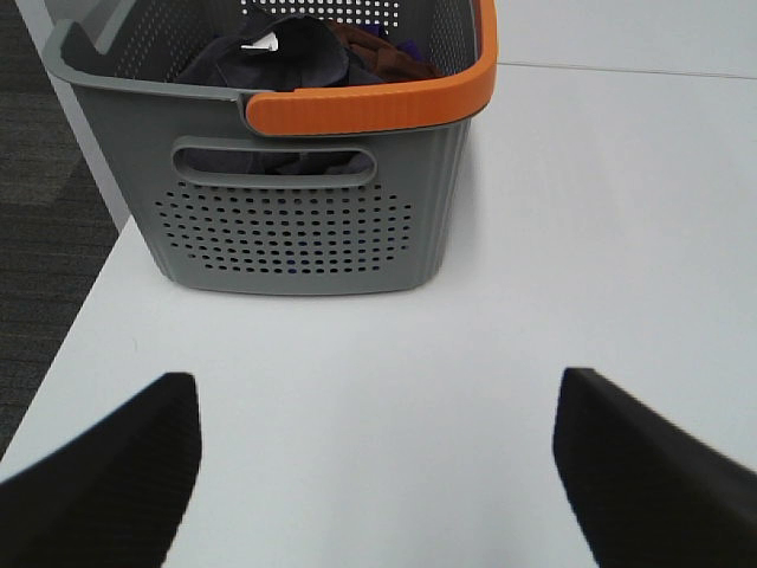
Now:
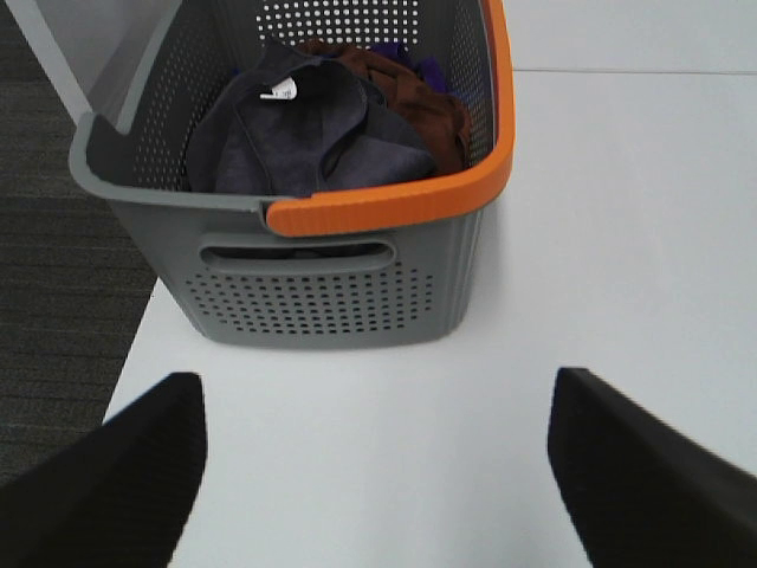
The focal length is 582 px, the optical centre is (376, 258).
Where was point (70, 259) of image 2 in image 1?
[27, 265]
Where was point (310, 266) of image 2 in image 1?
[287, 181]
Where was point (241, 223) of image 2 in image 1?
[219, 121]
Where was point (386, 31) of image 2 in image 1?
[367, 12]
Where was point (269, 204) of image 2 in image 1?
[249, 96]
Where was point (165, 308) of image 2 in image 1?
[128, 250]
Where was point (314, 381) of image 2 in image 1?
[283, 327]
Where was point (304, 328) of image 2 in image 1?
[276, 265]
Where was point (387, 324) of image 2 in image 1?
[362, 265]
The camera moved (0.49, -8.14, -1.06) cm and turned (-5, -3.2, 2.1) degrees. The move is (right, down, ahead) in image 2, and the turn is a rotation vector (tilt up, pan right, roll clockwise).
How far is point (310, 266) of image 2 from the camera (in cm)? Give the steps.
Same point in image 1: (287, 181)
Lens distortion: small
With the camera's turn undone = (287, 181) rotated by (5, 3.2, -2.1) degrees = (315, 132)
Disparity in y = 132 − 266 = -134 px
Pixels from centre = 132 − 258 = -126 px
Depth = (focal length × move down − pixels from centre × move ahead) ÷ disparity = (582 × (-8.14) − (-126) × (-1.06)) ÷ (-134) = (-4737.48 − 133.56) ÷ (-134) = -4871.04 ÷ (-134) = 36.4 cm
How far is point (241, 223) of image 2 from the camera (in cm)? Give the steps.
Same point in image 1: (219, 121)
Lens distortion: small
With the camera's turn undone = (219, 121) rotated by (5, 3.2, -2.1) degrees = (244, 74)
Disparity in y = 74 − 223 = -149 px
Pixels from centre = 74 − 258 = -184 px
Depth = (focal length × move down − pixels from centre × move ahead) ÷ disparity = (582 × (-8.14) − (-184) × (-1.06)) ÷ (-149) = (-4737.48 − 195.04) ÷ (-149) = -4932.52 ÷ (-149) = 33.1 cm
